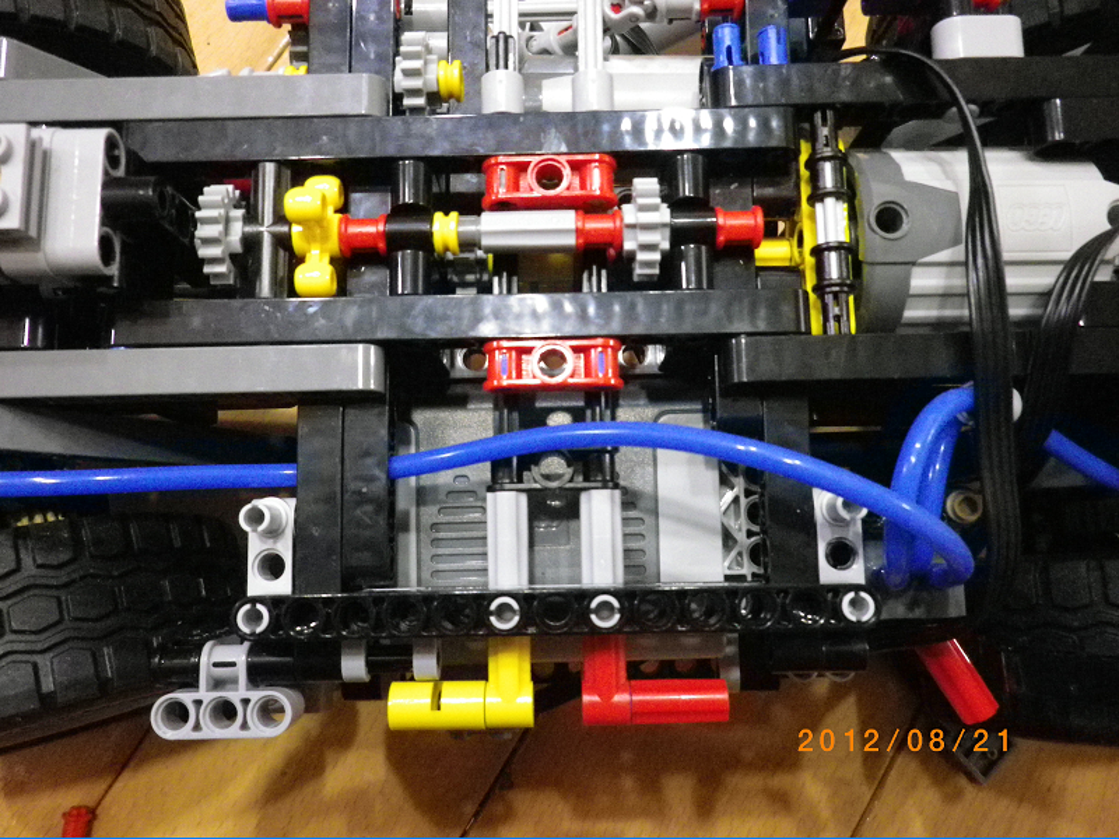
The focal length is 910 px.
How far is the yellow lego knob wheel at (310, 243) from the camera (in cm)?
15.7
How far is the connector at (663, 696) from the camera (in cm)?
15.4
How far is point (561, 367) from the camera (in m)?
0.148
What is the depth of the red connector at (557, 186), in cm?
15.6
